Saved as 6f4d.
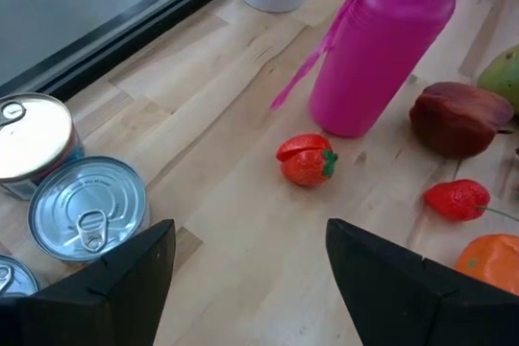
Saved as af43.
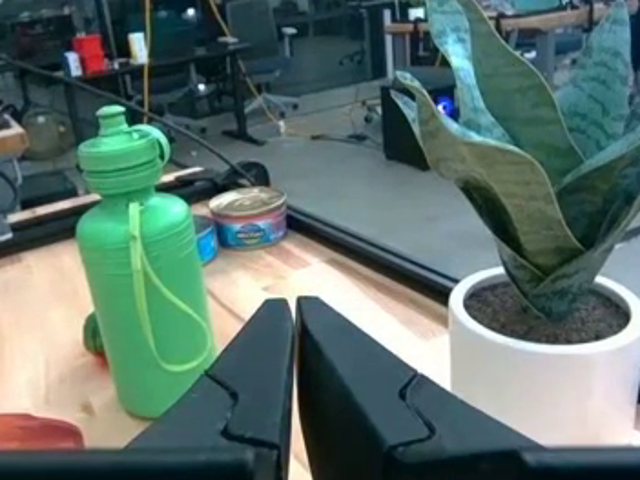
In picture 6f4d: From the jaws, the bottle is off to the right as seen in the photo.
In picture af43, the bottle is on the left.
